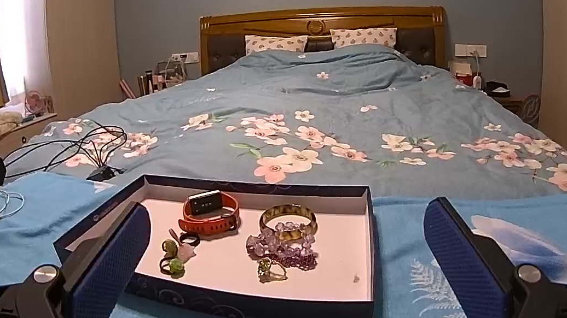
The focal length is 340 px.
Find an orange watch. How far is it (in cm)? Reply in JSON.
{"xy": [205, 202], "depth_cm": 38.4}
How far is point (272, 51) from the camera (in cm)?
219.8
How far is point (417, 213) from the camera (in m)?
0.35
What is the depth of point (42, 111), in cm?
212.8
